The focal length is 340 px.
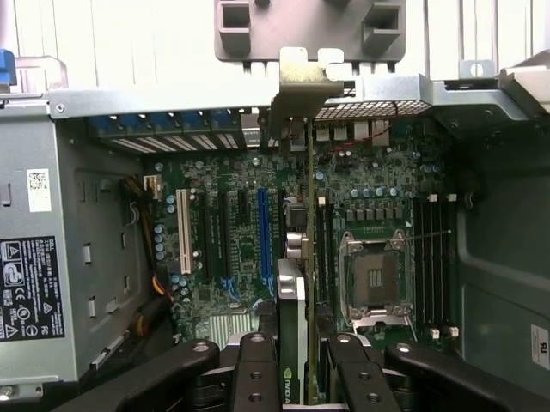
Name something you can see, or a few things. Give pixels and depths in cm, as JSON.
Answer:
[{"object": "power supply", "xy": [34, 275], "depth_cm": 20.5}, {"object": "motherboard", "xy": [233, 283], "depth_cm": 35.4}, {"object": "CPU socket", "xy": [378, 278], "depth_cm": 35.9}]

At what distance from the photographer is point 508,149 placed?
280 mm

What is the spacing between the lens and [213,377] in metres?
0.095

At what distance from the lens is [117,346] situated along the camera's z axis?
0.262 metres

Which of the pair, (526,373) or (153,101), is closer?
(153,101)

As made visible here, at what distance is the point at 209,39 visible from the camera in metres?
0.364

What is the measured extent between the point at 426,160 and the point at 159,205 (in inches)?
11.19

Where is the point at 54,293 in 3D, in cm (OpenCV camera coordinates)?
(-13.5, 5.2, 20.6)

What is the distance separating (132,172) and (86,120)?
3.55 inches

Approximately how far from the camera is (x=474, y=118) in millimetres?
260

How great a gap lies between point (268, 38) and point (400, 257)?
0.902 ft

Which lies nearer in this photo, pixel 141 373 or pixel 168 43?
pixel 141 373

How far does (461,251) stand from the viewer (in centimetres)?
36.0

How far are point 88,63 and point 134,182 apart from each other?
0.174m

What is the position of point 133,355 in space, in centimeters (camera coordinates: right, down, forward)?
(-10.6, 11.0, 25.4)

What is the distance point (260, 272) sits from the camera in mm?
355

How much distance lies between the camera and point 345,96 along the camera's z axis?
0.671 feet

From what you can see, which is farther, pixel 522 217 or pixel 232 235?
pixel 232 235
